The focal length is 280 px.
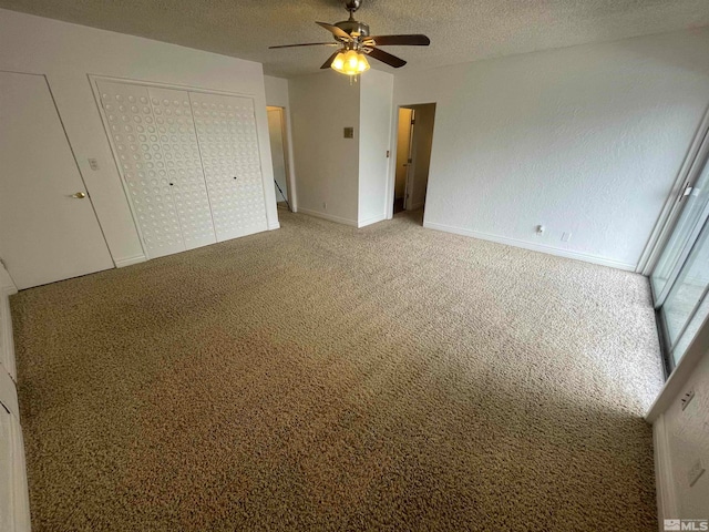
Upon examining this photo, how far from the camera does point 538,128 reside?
3.35m

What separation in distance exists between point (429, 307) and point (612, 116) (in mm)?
2876

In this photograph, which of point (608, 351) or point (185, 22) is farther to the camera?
point (185, 22)

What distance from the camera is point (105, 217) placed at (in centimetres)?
298

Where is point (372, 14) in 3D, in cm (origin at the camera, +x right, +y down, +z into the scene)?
(15, -206, 225)

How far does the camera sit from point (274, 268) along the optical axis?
10.6 feet

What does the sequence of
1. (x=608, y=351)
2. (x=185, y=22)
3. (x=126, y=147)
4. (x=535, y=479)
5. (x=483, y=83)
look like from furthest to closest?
(x=483, y=83) → (x=126, y=147) → (x=185, y=22) → (x=608, y=351) → (x=535, y=479)

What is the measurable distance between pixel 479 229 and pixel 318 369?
3.40 m

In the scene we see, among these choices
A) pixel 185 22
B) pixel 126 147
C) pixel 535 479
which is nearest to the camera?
pixel 535 479

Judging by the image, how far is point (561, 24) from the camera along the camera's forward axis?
7.84ft

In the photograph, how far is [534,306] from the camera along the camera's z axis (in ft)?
8.38

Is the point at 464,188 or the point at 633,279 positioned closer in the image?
the point at 633,279

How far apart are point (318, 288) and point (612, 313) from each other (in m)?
2.71

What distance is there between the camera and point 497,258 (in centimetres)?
354

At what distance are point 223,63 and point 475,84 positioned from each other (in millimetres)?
3209

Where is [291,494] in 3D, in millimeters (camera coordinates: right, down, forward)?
(-274, 1002, 1205)

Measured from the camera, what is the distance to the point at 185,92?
10.5 feet

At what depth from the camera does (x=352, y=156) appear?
14.1 feet

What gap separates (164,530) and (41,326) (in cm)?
214

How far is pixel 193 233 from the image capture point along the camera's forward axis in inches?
146

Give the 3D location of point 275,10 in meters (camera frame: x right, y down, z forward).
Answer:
(-0.63, -2.02, 2.18)

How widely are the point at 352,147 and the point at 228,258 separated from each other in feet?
8.07

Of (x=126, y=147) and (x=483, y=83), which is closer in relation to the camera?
(x=126, y=147)
